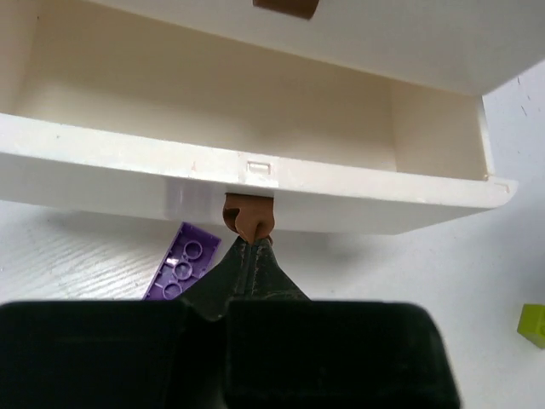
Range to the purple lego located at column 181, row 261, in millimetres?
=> approximately 236 mm
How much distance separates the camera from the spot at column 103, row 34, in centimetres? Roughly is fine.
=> approximately 19 cm
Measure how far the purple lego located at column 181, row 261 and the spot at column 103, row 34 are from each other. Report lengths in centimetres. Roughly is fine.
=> approximately 15 cm
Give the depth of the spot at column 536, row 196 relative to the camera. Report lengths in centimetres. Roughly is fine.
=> approximately 39 cm
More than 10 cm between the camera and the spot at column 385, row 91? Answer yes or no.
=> yes
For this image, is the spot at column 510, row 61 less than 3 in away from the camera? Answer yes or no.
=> no
